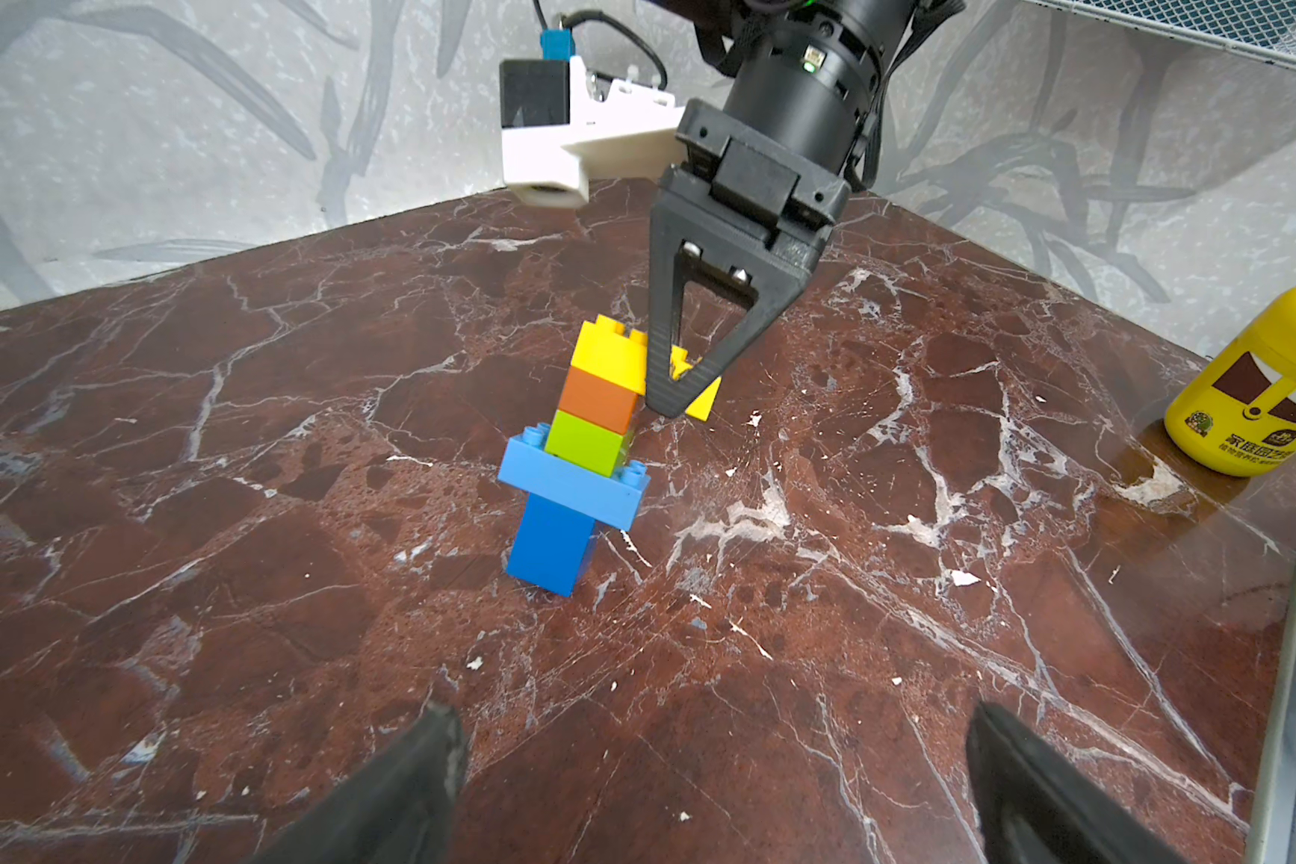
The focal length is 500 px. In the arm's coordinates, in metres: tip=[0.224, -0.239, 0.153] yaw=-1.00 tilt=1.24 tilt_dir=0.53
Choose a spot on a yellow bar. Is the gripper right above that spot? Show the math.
Yellow bar: at (613, 357)
Going straight down, the gripper lands at: (675, 850)
Error right in the image ≈ -0.041 m
Error up in the image ≈ 0.146 m
Image right, in the arm's axes = (cos(yaw), sin(yaw)) = (cos(-1.00), sin(-1.00)) = (0.540, -0.841)
Image up, in the arm's axes = (-sin(yaw), cos(yaw)) = (0.841, 0.540)
Move = error right × image right + error up × image up = -0.041 × (0.540, -0.841) + 0.146 × (0.841, 0.540) = (0.101, 0.113) m
Target = tip + move = (0.224, -0.239) + (0.101, 0.113) = (0.325, -0.126) m
Distance to move = √(0.101² + 0.113²) = 0.152 m
Lined up (within 0.02 m)? 0.152 ≥ 0.02, so no
